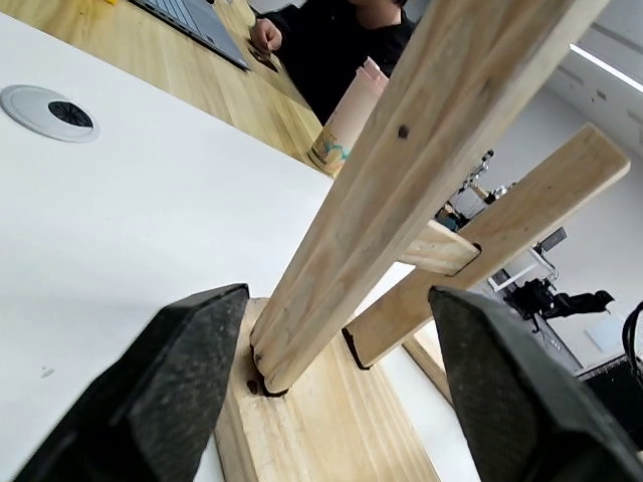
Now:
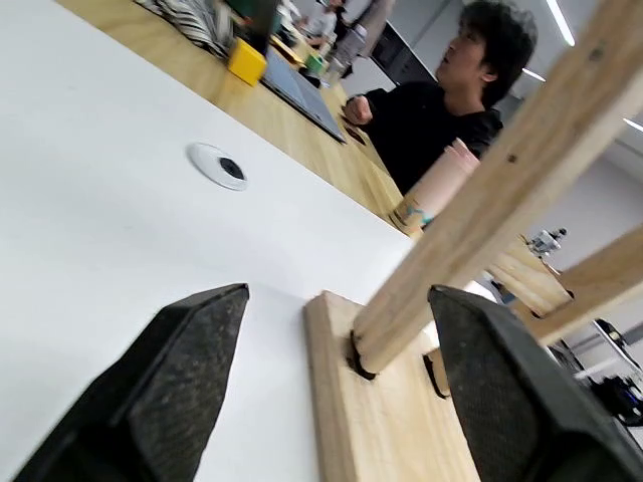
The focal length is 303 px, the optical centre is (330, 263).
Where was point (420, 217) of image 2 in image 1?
[339, 153]
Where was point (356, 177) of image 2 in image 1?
[265, 112]
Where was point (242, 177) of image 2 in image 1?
[89, 124]
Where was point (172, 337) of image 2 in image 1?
on the gripper
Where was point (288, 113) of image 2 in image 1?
[167, 36]
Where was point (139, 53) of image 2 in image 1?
out of view
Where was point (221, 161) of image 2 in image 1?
[55, 106]
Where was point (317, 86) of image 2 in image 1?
[212, 2]
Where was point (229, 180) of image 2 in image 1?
[66, 130]
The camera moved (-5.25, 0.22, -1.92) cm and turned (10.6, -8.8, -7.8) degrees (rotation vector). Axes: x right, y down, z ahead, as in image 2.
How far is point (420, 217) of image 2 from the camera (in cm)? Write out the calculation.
Match in image 1: (339, 153)
Lens distortion: small
Corrected for the turn = (339, 153) rotated by (-10.6, 8.8, 7.8) degrees = (395, 217)
Shift in x = 395 - 420 = -25 px
Pixels from centre = 395 - 330 = 65 px
Depth = (focal length * move right - pixels from centre * move ahead) / shift = (303 * (-5.25) - 65 * (-1.92)) / (-25) = (-1590.75 - (-124.8)) / (-25) = -1465.95 / (-25) = 58.6 cm
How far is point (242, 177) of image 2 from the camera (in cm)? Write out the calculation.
Match in image 1: (89, 124)
Lens distortion: small
Corrected for the turn = (89, 124) rotated by (-10.6, 8.8, 7.8) degrees = (183, 173)
Shift in x = 183 - 242 = -59 px
Pixels from centre = 183 - 330 = -147 px
Depth = (focal length * move right - pixels from centre * move ahead) / shift = (303 * (-5.25) - (-147) * (-1.92)) / (-59) = (-1590.75 - 282.24) / (-59) = -1872.99 / (-59) = 31.7 cm
